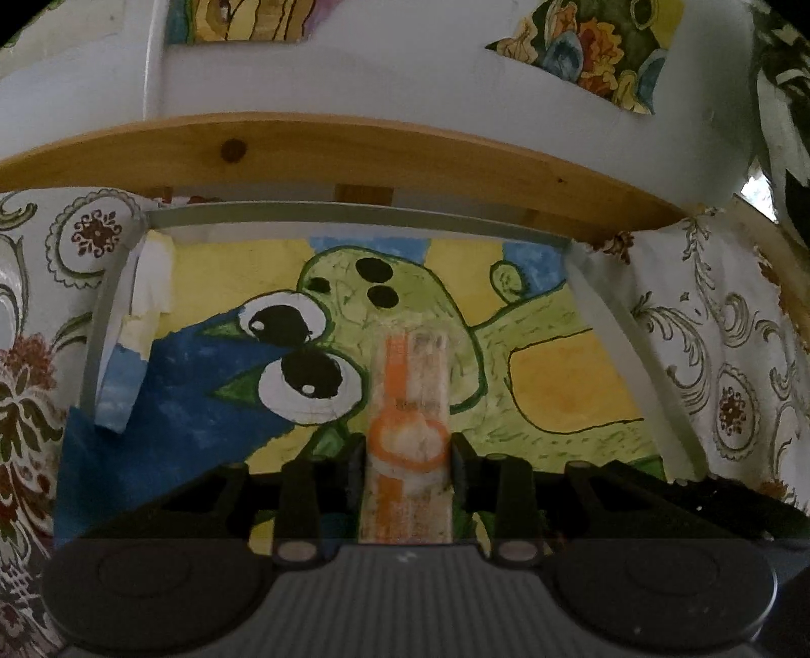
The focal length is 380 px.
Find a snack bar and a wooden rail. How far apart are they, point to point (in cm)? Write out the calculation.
Snack bar: pixel (410, 395), depth ≈ 15.5 cm
Wooden rail: pixel (405, 152), depth ≈ 26.6 cm
Offset in the image plane ≈ 17.5 cm
Depth offset = 26.6 − 15.5 = 11.1 cm
Total distance = √(offset in the image plane² + depth offset²) = √(17.5² + 11.1²) = 20.7 cm
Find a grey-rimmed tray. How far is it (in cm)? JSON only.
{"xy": [355, 210], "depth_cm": 24.1}
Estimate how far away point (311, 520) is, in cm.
7.0
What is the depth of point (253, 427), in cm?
16.8
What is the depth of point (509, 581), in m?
0.051
